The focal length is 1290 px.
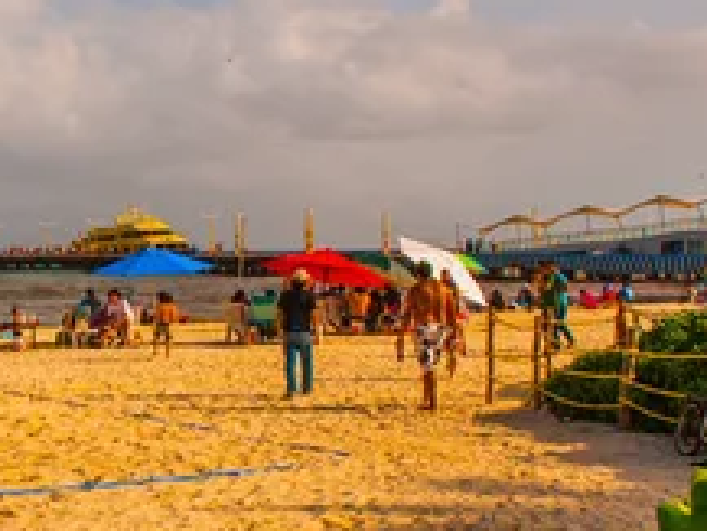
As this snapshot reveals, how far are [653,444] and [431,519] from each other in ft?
13.9

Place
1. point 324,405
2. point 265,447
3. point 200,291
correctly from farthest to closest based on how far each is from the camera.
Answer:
point 200,291, point 324,405, point 265,447

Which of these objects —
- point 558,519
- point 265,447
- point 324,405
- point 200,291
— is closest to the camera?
point 558,519

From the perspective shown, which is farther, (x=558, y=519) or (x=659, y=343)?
(x=659, y=343)

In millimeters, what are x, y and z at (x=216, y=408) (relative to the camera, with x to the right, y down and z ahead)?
(-1574, 1663, 14864)

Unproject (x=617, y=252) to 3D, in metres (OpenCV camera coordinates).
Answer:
(11.82, -0.52, 62.88)

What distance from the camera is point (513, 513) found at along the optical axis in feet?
30.4

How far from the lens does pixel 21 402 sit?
49.6 ft

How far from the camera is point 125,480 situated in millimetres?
10310

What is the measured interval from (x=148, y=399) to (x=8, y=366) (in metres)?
5.19

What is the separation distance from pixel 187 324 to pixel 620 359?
1871cm

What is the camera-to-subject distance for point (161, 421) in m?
13.8

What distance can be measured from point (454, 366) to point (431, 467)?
6.87m

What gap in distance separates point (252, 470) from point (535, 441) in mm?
3193

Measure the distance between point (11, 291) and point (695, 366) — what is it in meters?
54.2

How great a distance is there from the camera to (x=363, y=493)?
9861mm

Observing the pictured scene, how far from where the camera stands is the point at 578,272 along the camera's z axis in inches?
2437

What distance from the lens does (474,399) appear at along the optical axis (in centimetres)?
1572

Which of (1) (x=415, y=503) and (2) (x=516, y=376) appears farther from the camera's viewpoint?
(2) (x=516, y=376)

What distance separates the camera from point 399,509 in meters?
9.26

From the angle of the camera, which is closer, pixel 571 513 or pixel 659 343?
pixel 571 513

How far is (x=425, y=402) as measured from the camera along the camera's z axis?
14.8 metres

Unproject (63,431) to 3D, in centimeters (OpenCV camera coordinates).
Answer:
(-295, 171, 1291)
